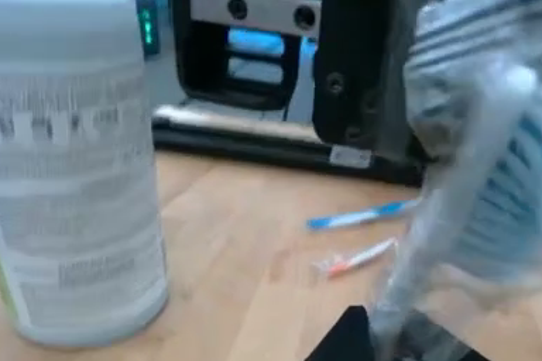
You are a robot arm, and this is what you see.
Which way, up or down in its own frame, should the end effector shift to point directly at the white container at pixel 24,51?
up

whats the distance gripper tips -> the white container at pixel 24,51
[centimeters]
~21.3 centimeters

